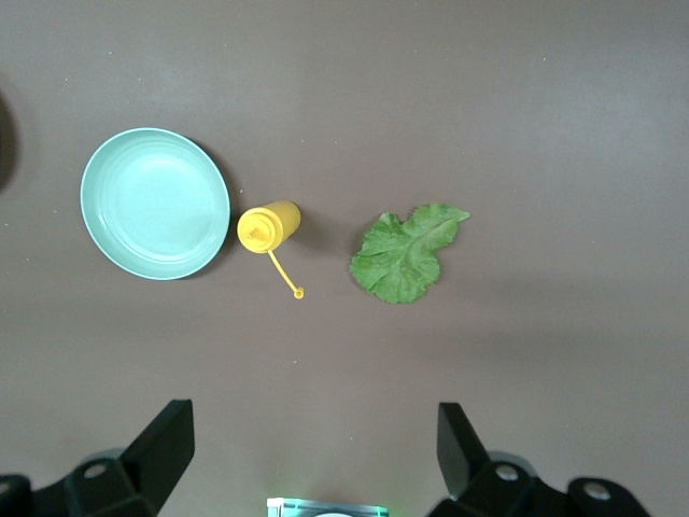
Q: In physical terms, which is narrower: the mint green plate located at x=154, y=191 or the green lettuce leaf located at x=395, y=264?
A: the green lettuce leaf
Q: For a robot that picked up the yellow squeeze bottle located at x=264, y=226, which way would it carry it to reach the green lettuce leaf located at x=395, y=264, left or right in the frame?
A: right
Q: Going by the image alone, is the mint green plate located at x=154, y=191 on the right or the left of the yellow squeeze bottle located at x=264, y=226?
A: left
